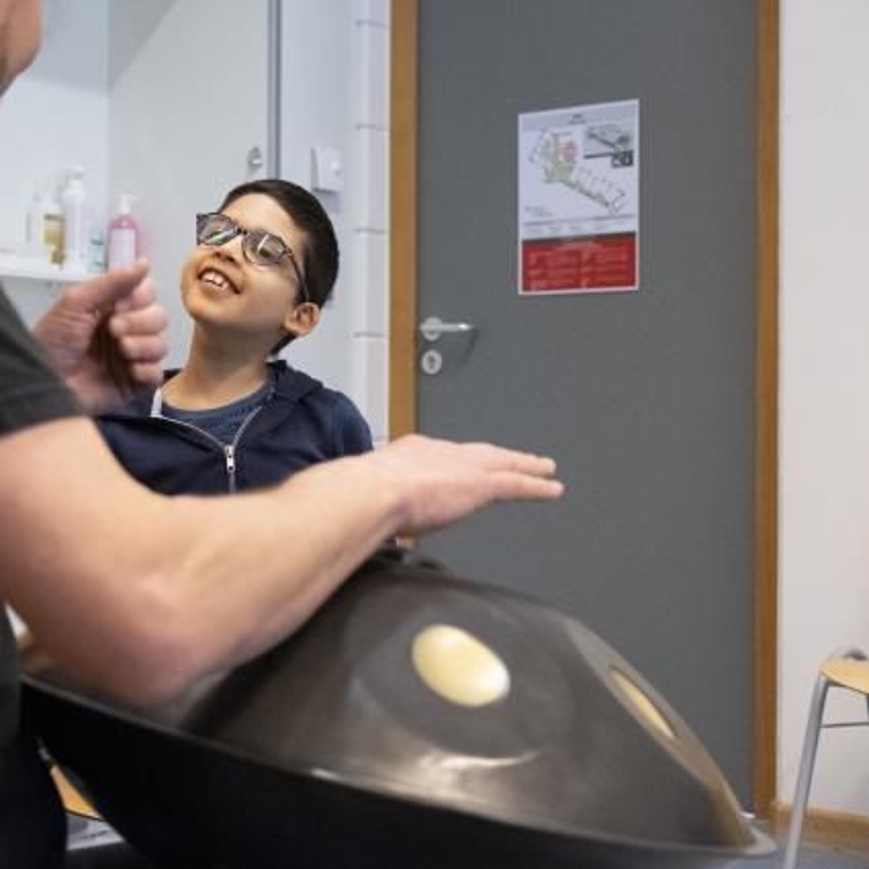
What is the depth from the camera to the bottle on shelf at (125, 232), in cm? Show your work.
Edge pixels: (122, 194), (123, 267)
Actual span parallel to the image plane ≈ 18.1 cm
Apparent span = √((123 − 122)² + (267 − 194)²) = 73 px
Focal length ≈ 1500 px
Distance = focal length × actual span ÷ apparent span = 1500 × 18.1 ÷ 73 = 371.9 cm
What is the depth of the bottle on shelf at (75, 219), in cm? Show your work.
Edge pixels: (73, 166), (74, 272)
Actual span parallel to the image plane ≈ 25.5 cm
Apparent span = √((74 − 73)² + (272 − 166)²) = 106 px
Distance = focal length × actual span ÷ apparent span = 1500 × 25.5 ÷ 106 = 360.8 cm
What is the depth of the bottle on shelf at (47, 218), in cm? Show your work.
Edge pixels: (46, 183), (46, 262)
Actual span parallel to the image plane ≈ 18.9 cm
Apparent span = 262 − 183 = 79 px
Distance = focal length × actual span ÷ apparent span = 1500 × 18.9 ÷ 79 = 358.9 cm
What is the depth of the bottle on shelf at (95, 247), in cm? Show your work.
Edge pixels: (96, 221), (96, 272)
Actual span parallel to the image plane ≈ 12.8 cm
Apparent span = 272 − 221 = 51 px
Distance = focal length × actual span ÷ apparent span = 1500 × 12.8 ÷ 51 = 376.5 cm
